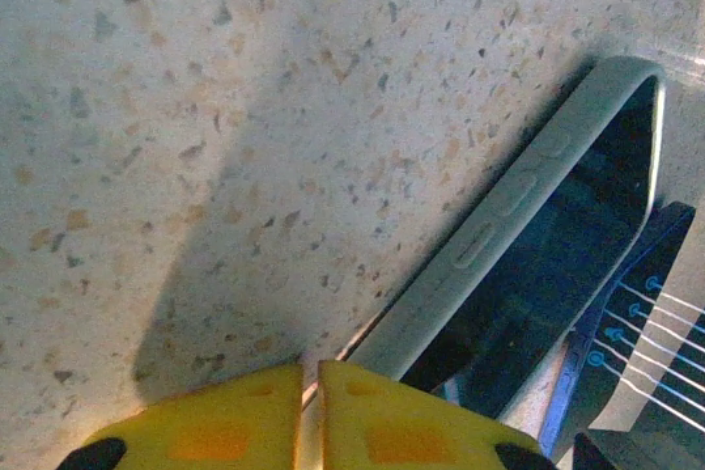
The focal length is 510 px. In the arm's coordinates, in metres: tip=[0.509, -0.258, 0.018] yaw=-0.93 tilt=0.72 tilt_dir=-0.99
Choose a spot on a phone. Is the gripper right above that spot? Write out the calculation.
Phone: at (563, 215)
Where the gripper would land: (298, 379)
Offset right in the picture ≈ 0.071 m
Offset up in the picture ≈ 0.013 m
Picture right, in the arm's axes = (cos(yaw), sin(yaw)) = (cos(-0.93), sin(-0.93)) = (0.598, -0.802)
Picture up, in the arm's axes = (-sin(yaw), cos(yaw)) = (0.802, 0.598)
Move = offset right · picture right + offset up · picture up = 0.071 · (0.598, -0.802) + 0.013 · (0.802, 0.598) = (0.053, -0.049) m
Goal = tip + move = (0.509, -0.258) + (0.053, -0.049) = (0.562, -0.307) m
Length of the move = √(0.053² + (-0.049)²) = 0.072 m
Lined up (within 0.02 m)? 0.072 ≥ 0.02, so no
